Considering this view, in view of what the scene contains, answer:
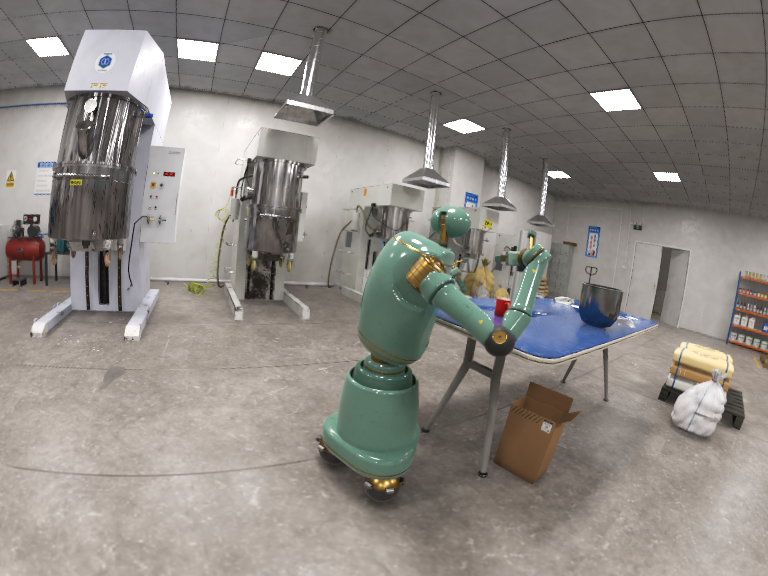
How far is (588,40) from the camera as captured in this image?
225.0 cm

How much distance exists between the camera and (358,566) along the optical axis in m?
0.888

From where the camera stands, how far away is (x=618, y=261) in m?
8.523

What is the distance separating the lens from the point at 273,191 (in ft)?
12.006

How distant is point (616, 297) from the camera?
5.231 ft

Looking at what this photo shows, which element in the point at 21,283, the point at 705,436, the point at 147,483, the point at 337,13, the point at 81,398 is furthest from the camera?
the point at 21,283

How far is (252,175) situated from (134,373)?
2.949m

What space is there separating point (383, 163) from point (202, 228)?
12.837ft

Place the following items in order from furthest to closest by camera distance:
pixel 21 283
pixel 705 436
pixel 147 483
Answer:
pixel 21 283 > pixel 705 436 > pixel 147 483

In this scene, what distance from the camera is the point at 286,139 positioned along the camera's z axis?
11.699 ft

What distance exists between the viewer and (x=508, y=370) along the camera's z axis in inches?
121.17

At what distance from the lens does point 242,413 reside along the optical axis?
5.850 ft

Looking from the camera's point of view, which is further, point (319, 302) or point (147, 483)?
point (319, 302)

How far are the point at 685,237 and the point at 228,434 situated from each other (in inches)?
426.53

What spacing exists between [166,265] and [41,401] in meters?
4.308

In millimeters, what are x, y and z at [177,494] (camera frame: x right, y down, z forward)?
(-868, 868, 1022)

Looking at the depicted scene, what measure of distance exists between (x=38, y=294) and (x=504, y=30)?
6686mm

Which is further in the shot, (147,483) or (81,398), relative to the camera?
(81,398)

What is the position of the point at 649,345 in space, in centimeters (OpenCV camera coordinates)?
(475.0, 102.9, 457.5)

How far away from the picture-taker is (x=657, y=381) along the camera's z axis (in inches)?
112.95

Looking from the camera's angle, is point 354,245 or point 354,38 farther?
point 354,245

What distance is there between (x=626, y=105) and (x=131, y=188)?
5903mm

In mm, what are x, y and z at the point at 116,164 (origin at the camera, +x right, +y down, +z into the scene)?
(-2278, -1052, 2054)
